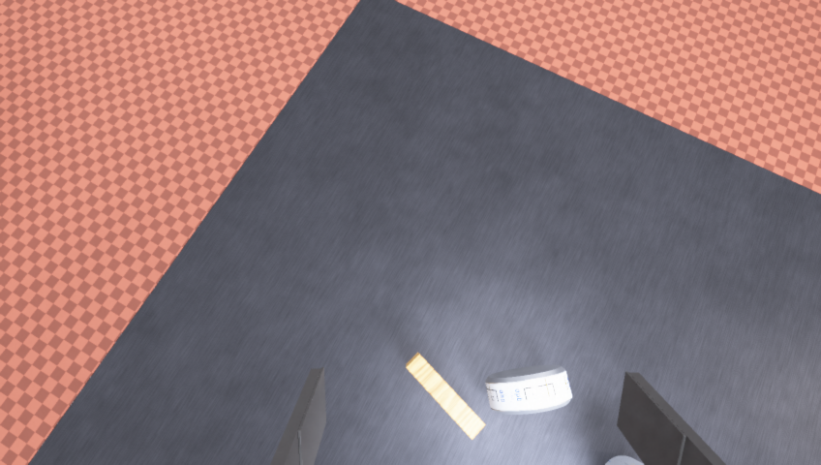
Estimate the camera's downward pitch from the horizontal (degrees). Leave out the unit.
75

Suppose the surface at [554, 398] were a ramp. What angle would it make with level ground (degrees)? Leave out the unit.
18

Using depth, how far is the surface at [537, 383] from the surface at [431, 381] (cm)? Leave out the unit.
10.5

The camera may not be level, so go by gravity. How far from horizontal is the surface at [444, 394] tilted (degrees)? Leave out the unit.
0

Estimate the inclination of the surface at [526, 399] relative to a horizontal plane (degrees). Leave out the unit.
19

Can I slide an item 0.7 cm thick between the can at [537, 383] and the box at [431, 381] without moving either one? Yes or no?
yes

